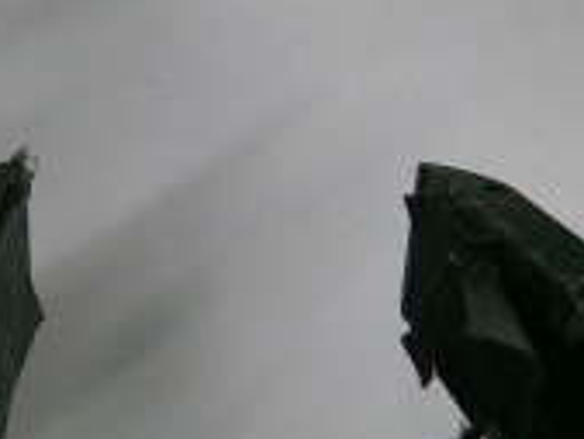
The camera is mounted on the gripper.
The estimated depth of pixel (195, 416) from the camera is 155 mm.
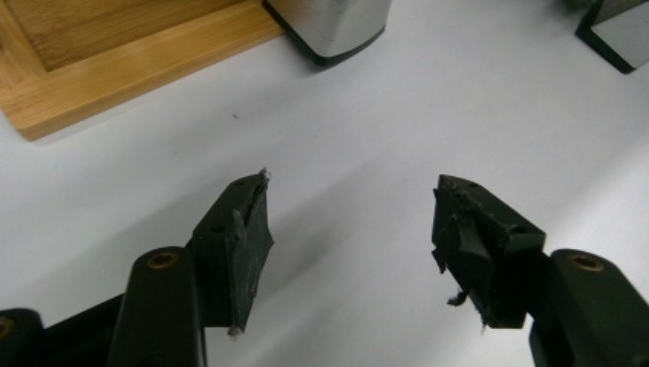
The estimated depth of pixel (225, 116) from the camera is 162 mm.
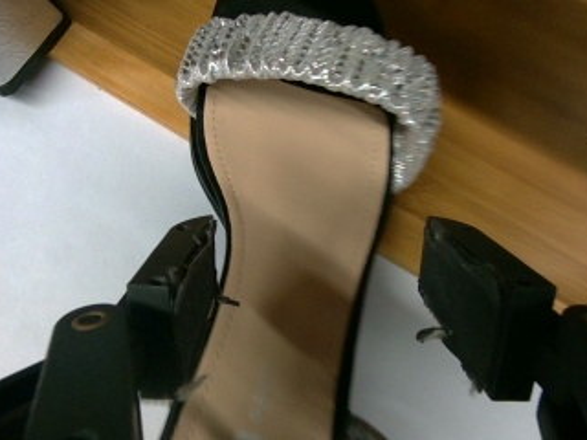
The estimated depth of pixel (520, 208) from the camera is 182 mm.
